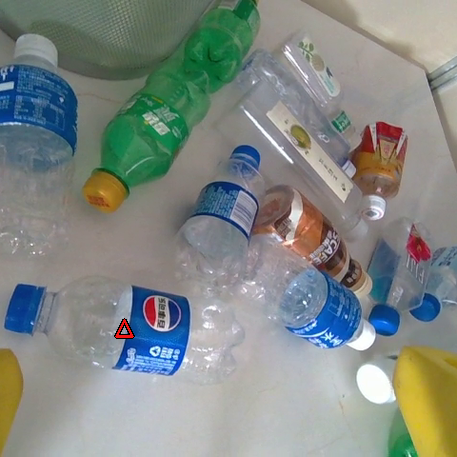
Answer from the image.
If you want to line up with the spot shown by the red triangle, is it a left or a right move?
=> With respect to the fingers, the spot shown by the red triangle is located on the left.
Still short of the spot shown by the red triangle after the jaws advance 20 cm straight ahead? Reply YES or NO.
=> NO.
